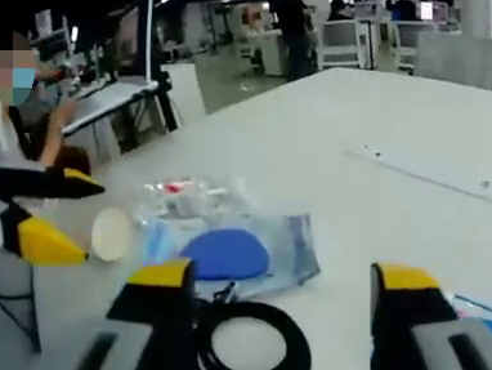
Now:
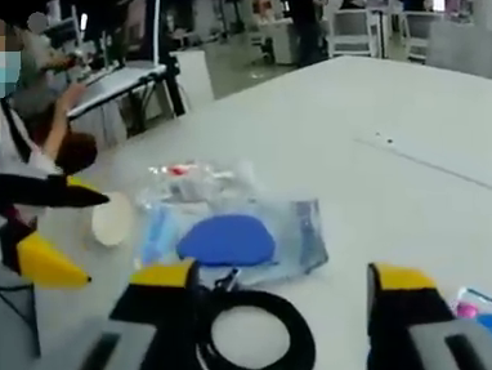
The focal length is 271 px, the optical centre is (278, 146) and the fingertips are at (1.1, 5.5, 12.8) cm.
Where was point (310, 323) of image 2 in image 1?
[305, 332]
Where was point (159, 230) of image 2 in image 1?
[156, 245]
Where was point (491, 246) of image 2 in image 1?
[478, 253]
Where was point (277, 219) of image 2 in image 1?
[270, 233]
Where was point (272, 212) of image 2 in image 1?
[265, 226]
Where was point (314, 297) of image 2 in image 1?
[309, 307]
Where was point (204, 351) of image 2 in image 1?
[205, 359]
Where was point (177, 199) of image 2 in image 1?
[173, 215]
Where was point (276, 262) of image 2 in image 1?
[270, 274]
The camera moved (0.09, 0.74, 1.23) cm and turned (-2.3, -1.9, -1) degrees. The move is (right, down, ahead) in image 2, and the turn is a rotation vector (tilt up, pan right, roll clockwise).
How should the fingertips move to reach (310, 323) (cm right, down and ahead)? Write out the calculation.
Match in image 1: (305, 332)
Lens distortion: too large to triangulate
Depth by eye ≈ 19.6 cm
Right of the camera ≈ 2.8 cm
Down from the camera ≈ 15.2 cm
Offset = (right, down, depth) - fingertips = (2.8, 15.2, 19.6) - (1.1, 5.5, 12.8) = (1.7, 9.7, 6.8) cm
Would the fingertips close on that exact spot? no
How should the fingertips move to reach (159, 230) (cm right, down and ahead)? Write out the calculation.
Match in image 1: (156, 245)
Lens distortion: too large to triangulate
Depth by eye ≈ 29.5 cm
Right of the camera ≈ -14.4 cm
Down from the camera ≈ 10.1 cm
Offset = (right, down, depth) - fingertips = (-14.4, 10.1, 29.5) - (1.1, 5.5, 12.8) = (-15.5, 4.6, 16.7) cm
Would the fingertips close on that exact spot? no
